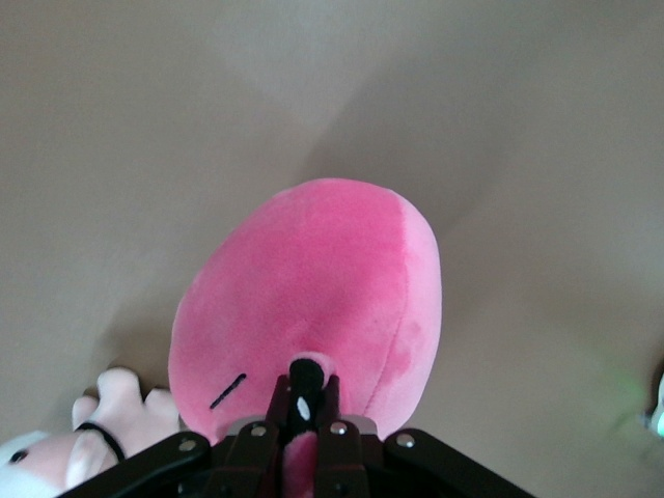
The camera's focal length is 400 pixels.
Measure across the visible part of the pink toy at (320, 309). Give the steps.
Physical span ≈ 13.2 cm
Opposite edges: (178, 314), (440, 305)
Span in the image = √((440 - 178)² + (314 - 305)²) = 262 px
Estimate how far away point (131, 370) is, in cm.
44.9
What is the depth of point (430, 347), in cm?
19.8
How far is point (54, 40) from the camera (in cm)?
33.0
